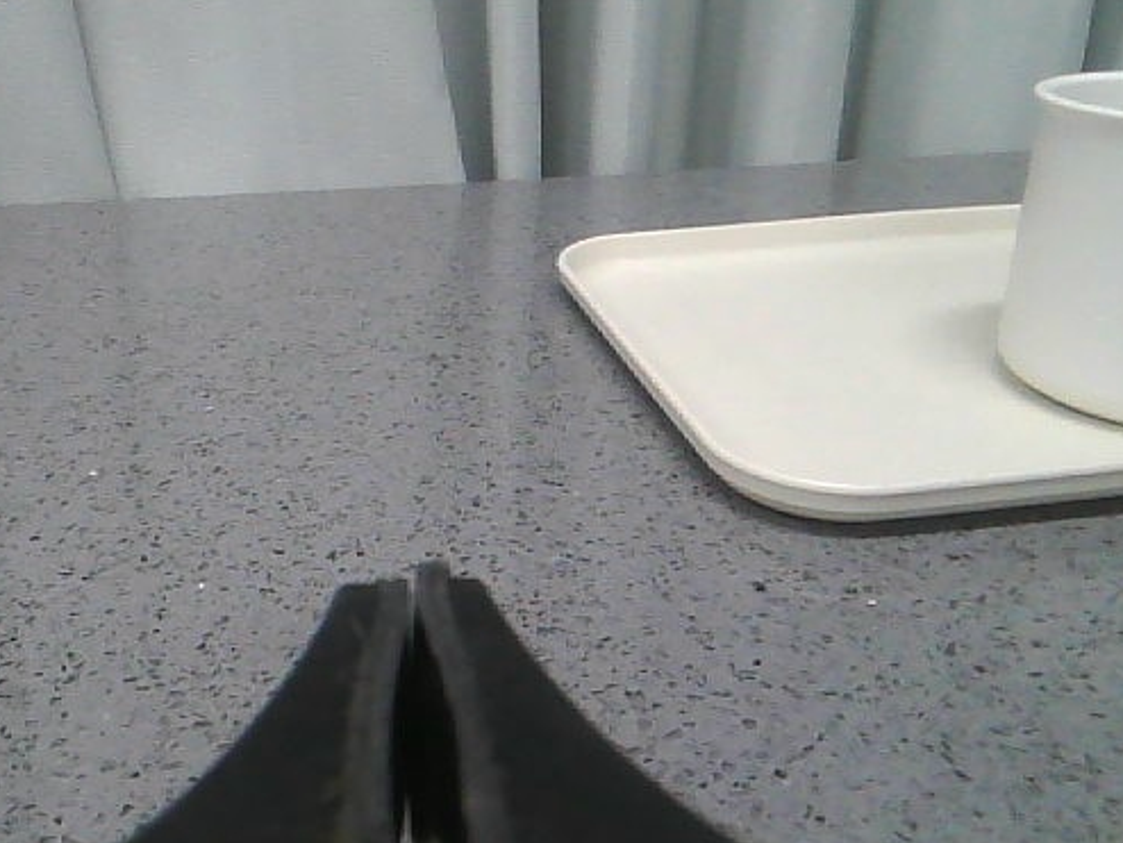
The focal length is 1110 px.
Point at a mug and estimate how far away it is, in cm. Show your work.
Pixel: (1076, 244)
Endpoints: (1066, 76), (1066, 405)
Size in the image = 405 − 76 = 329 px
True size ≈ 9.9 cm
Depth = focal length × true size ÷ size in the image = 1110 × 9.9 ÷ 329 = 33.4 cm
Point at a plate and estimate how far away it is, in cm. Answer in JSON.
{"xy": [794, 346], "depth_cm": 38.4}
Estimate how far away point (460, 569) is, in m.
0.269
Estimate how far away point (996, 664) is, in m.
0.233
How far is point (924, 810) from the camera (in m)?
0.198
